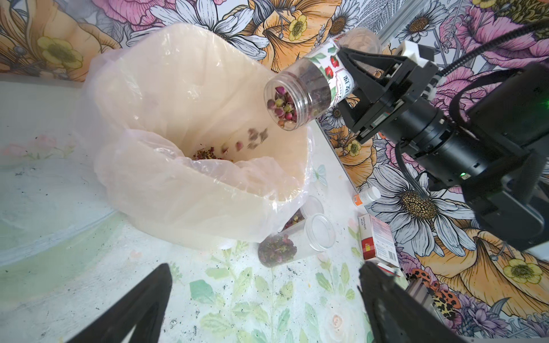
3D dist the bag-lined bin at (x=178, y=89) to the spot at (x=54, y=52) (mm): 314
measured depth of the bag-lined bin at (x=178, y=89) (mm): 280
shallower of the spot at (x=411, y=43) and the labelled jar at (x=300, y=95): labelled jar at (x=300, y=95)
the spot at (x=163, y=59) depth from viewpoint (mm): 224
the spot at (x=54, y=52) camera depth (mm): 371
the spot at (x=167, y=58) distance from viewpoint (mm): 231
